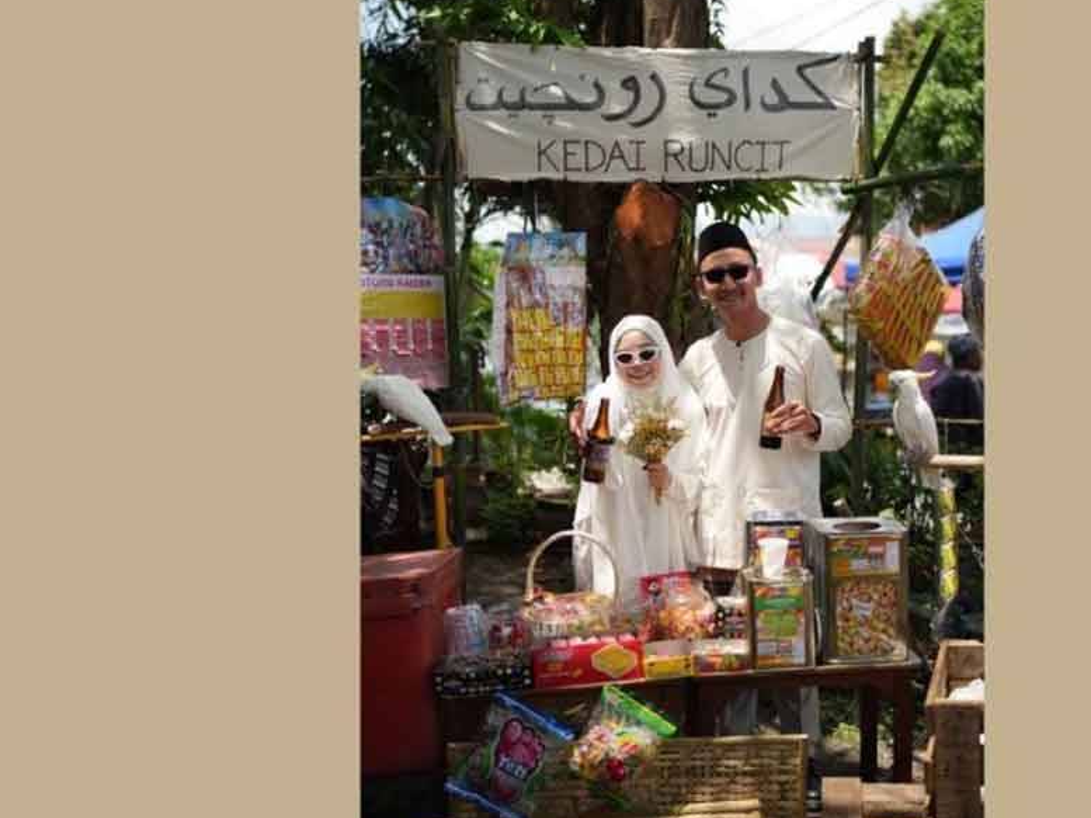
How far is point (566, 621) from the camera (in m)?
4.422
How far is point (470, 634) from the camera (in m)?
4.400
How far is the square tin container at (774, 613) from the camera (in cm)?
428.1
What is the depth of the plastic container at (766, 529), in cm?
455.1
